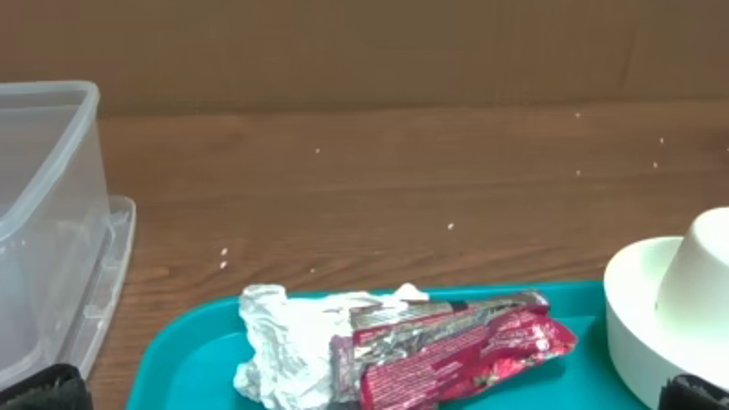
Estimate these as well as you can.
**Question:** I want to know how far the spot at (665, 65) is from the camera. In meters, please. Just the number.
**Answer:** 0.617

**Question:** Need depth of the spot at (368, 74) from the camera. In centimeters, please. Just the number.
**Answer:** 59.4

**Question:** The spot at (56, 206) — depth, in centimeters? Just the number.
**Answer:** 29.5

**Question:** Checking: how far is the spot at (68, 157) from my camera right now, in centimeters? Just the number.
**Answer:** 30.1

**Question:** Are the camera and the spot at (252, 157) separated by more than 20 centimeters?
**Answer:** yep

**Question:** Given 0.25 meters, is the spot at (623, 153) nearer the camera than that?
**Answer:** nope

